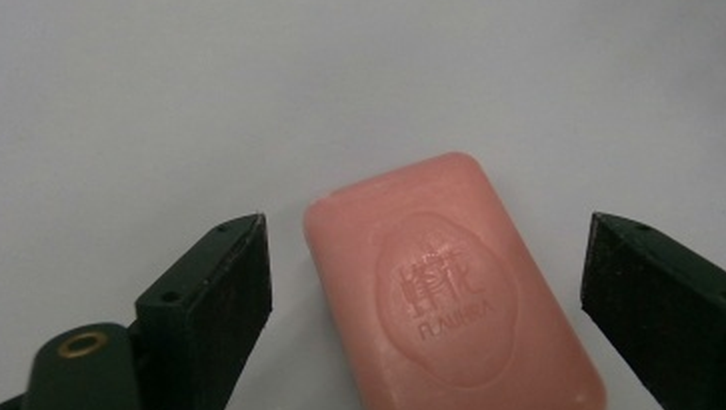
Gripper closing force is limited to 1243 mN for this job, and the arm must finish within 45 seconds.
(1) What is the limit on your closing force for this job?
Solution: My closing force is limited to 1243 mN.
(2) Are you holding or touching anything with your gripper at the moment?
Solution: No, my gripper is open and isn't visibly holding or touching anything.
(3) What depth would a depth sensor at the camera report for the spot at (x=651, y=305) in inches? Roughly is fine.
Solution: 3 inches
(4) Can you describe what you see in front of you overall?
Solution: A pink bar of soap with rounded corners rests on a plain, pale surface. Two dark gripper fingers are at the lower left and right, with the soap between them. No other objects are in view.
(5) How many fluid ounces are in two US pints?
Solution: 32 fluid ounces
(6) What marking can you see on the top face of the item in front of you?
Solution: An oval with characters and lettering
